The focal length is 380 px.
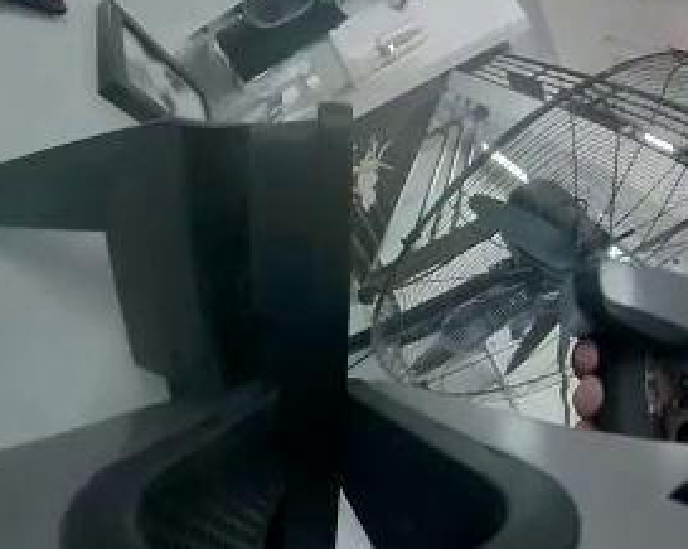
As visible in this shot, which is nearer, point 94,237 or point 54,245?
point 54,245

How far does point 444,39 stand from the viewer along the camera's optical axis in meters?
2.396

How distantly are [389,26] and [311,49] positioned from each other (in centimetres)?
66.3

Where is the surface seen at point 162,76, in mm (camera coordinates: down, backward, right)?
(-165, -271, -154)

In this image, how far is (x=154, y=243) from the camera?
99mm

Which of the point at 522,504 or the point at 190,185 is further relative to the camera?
the point at 190,185

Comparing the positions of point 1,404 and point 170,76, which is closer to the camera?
point 1,404

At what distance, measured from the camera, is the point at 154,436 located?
7.5 cm

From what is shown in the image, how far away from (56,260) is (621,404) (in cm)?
26.2

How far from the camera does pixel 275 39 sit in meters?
2.130

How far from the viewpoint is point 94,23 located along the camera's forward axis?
20.5cm

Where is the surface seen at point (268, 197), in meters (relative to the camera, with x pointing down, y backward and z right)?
(-0.018, -0.087, -0.018)

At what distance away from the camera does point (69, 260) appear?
5.43 inches

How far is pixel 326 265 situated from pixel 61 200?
7.3 cm

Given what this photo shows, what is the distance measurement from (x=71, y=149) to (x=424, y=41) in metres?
2.944

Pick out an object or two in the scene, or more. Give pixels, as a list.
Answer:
- handset (255,250)

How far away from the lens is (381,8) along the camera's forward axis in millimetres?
2334

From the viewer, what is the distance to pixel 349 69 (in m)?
2.427
